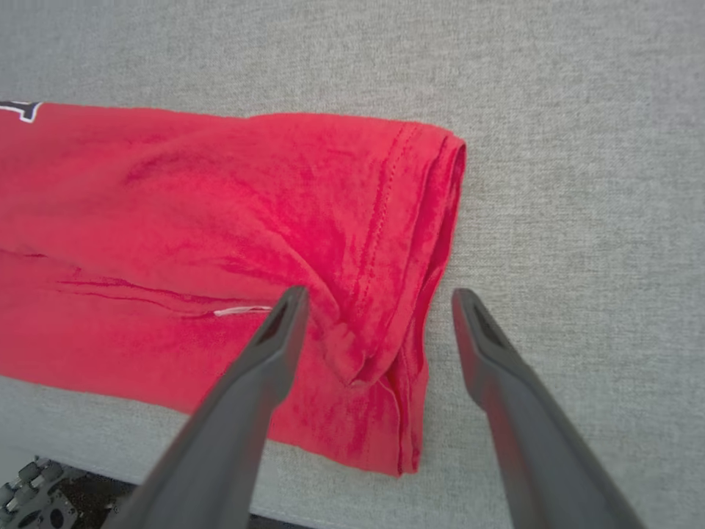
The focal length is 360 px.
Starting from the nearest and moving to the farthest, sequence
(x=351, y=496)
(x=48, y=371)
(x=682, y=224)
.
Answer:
(x=682, y=224), (x=351, y=496), (x=48, y=371)

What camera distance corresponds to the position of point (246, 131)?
15.1 cm

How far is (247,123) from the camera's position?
0.502 feet

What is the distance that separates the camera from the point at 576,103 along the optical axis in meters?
0.14

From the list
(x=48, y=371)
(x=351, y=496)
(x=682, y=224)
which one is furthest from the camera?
(x=48, y=371)

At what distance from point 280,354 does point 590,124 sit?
142 millimetres

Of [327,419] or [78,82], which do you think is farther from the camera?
[78,82]

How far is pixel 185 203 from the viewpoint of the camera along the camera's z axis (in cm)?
16.3

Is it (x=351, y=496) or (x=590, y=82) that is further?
(x=351, y=496)

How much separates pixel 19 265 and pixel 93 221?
2.82 inches

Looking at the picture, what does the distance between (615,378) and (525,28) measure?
0.14 metres

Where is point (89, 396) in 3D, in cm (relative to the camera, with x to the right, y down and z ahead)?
(-14.6, 7.3, 20.0)

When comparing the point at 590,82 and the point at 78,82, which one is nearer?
the point at 590,82

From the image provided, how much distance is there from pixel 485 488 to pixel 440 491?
0.02m

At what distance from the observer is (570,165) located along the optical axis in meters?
0.14

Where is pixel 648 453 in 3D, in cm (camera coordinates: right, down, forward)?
(11.0, 7.1, 12.6)

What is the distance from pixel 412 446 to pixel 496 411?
0.08m

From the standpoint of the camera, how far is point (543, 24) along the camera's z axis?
141 millimetres

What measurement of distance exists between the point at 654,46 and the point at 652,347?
11.6cm

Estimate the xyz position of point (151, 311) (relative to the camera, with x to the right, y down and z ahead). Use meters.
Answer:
(-0.100, 0.024, 0.181)

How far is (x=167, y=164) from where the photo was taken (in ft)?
0.54

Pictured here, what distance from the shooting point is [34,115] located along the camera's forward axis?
0.20 m

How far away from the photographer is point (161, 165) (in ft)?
0.55
